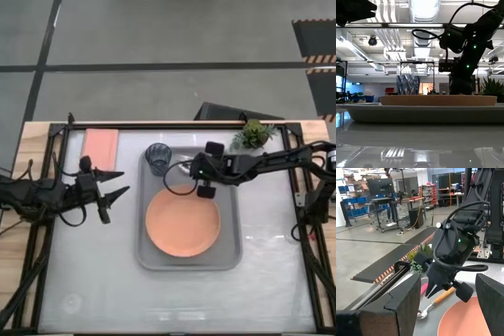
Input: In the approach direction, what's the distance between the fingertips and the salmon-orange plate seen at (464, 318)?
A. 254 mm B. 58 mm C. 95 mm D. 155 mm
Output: A.
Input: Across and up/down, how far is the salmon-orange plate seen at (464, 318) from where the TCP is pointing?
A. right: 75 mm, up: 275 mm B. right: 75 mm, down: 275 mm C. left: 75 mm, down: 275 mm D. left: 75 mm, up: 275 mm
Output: B.
